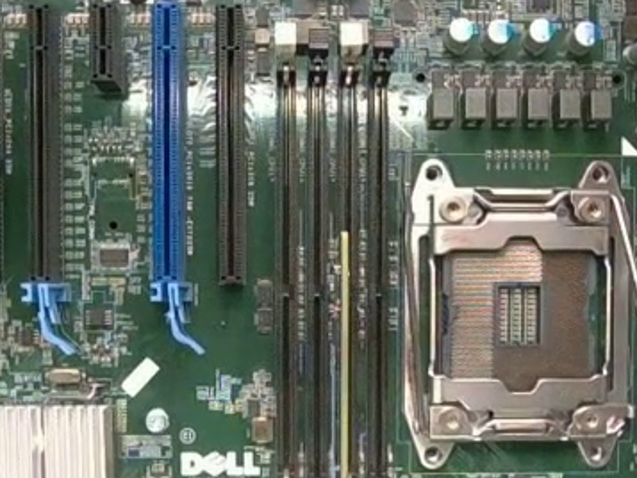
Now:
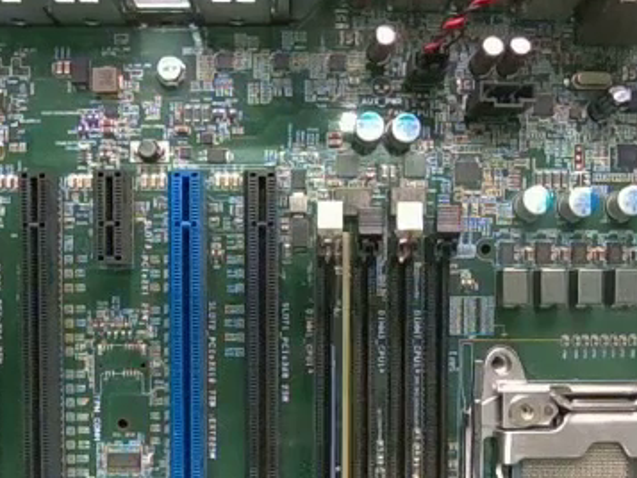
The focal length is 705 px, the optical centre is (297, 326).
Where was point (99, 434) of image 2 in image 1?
[93, 234]
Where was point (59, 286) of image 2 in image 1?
[60, 107]
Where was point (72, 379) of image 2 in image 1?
[70, 186]
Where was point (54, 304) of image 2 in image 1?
[56, 119]
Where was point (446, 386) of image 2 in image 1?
[387, 191]
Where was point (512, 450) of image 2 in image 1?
[442, 242]
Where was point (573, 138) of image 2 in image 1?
out of view
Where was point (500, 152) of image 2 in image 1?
out of view
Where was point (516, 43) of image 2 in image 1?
out of view
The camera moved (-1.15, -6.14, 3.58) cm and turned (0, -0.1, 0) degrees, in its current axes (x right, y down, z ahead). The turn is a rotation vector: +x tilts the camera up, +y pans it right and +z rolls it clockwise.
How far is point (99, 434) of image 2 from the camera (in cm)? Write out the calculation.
In image 1: (93, 234)
Lens distortion: small
Corrected for the turn = (93, 234) rotated by (0, 0.1, 0) degrees = (94, 234)
Disparity in y = 234 − 434 = -200 px
Pixels from centre = 234 − 326 = -92 px
Depth = (focal length × move down − pixels from centre × move ahead) / disparity = (705 × (-6.14) − (-92) × 3.58) / (-200) = (-4328.7 − (-329.36)) / (-200) = -3999.34 / (-200) = 20.0 cm
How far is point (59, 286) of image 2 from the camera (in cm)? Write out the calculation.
In image 1: (60, 107)
Lens distortion: small
Corrected for the turn = (60, 107) rotated by (0, 0.1, 0) degrees = (61, 107)
Disparity in y = 107 − 286 = -179 px
Pixels from centre = 107 − 326 = -219 px
Depth = (focal length × move down − pixels from centre × move ahead) / disparity = (705 × (-6.14) − (-219) × 3.58) / (-179) = (-4328.7 − (-784.02)) / (-179) = -3544.68 / (-179) = 19.8 cm
